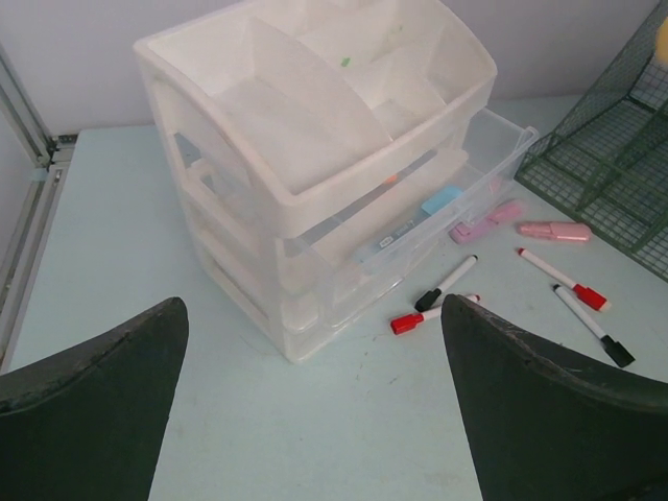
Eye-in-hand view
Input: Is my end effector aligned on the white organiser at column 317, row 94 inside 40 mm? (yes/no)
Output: No
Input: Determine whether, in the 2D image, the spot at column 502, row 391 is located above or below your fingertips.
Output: Below
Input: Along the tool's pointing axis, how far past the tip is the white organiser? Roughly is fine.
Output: 226 mm
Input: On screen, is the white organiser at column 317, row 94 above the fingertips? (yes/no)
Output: Yes
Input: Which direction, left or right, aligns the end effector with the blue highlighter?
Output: Right
